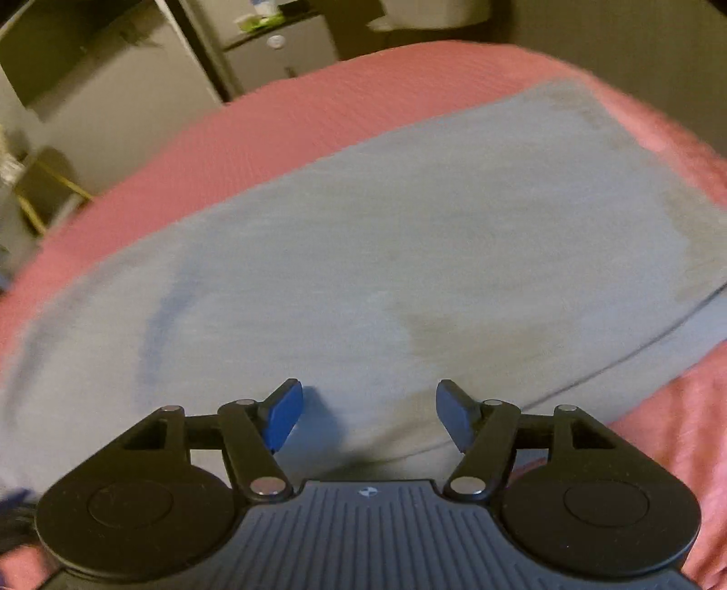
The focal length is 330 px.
Q: How much distance separates the camera from the spot at pixel (601, 169)?
A: About 19.4 cm.
Q: How far into the scene is the spot at pixel (472, 545), counting from the camera?
A: About 4.2 cm.
Q: If you measured from the camera, would the spot at pixel (545, 420) or the spot at pixel (629, 139) be closer?
A: The spot at pixel (545, 420).
Q: the spot at pixel (471, 314) vs the spot at pixel (505, 173), which is further away
A: The spot at pixel (505, 173).
Q: What is the Euclidean distance between the spot at pixel (489, 382) and the spot at pixel (472, 545)?
A: About 10.9 cm.
Q: Please estimate how far the spot at pixel (601, 169) lies from the spot at pixel (545, 420).
A: About 21.9 cm.
Q: Let me know the depth of the spot at pixel (489, 382).
A: About 14.4 cm.
